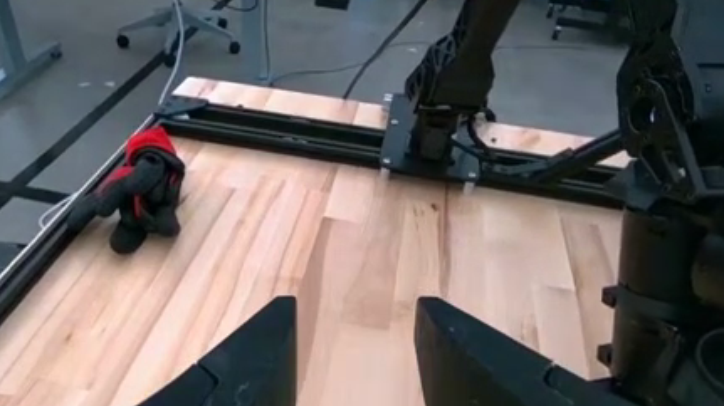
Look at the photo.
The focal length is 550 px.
Does the spot at (652, 262) appear deeper in the image than the spot at (543, 2)?
No
What is the distance between the camera and the spot at (461, 376)?
Around 8.1 cm
Find the distance between the spot at (605, 198) and the camera.
Around 71.0 cm
Please verify whether the lens is less than 500 cm from the spot at (518, 106).
Yes
If you stretched a string from the spot at (605, 198) straight to the spot at (518, 106), how long would it be?
Around 233.3 cm
